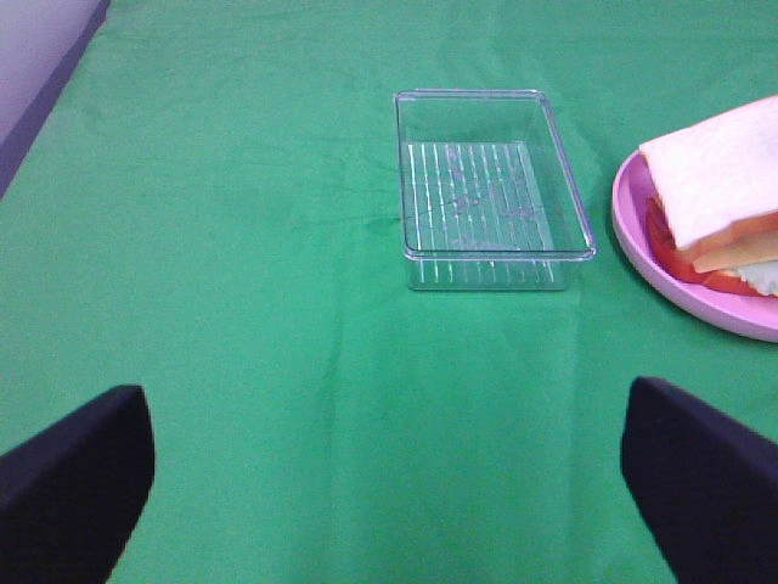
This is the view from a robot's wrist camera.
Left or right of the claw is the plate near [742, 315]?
Should be right.

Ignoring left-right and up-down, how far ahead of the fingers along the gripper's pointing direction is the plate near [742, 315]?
I'd say 26.2 centimetres.

